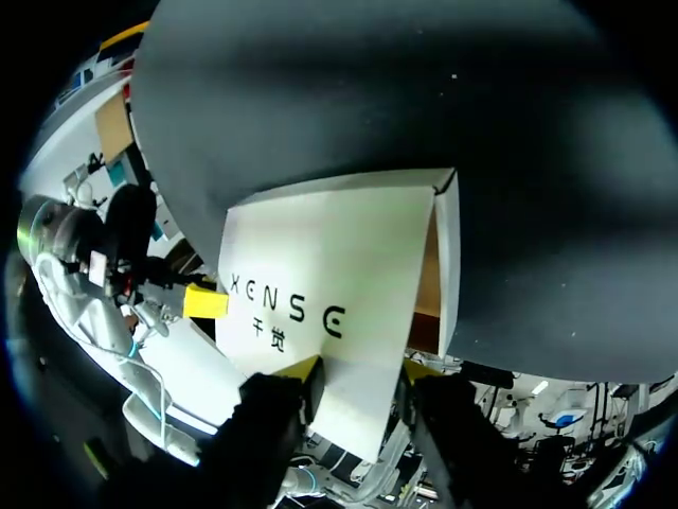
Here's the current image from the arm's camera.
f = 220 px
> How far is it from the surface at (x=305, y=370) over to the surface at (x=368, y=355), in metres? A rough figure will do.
Approx. 0.03m.
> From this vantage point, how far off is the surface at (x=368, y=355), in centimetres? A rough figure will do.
Approx. 10cm.
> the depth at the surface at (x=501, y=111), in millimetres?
Approx. 68mm.
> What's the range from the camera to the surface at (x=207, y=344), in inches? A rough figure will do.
Approx. 107in.
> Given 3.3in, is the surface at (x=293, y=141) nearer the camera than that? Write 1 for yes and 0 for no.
0
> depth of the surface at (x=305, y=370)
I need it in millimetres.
Approx. 102mm.
